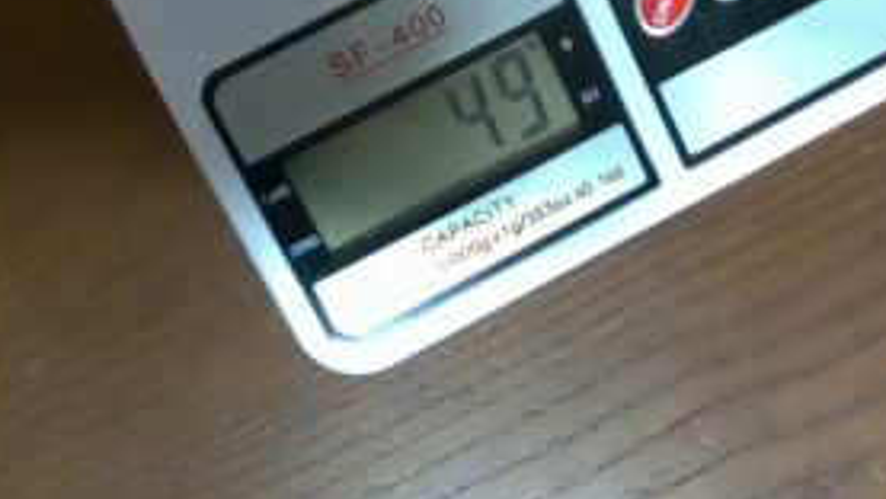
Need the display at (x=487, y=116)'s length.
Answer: about 51 millimeters
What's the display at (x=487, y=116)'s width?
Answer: about 19 millimeters
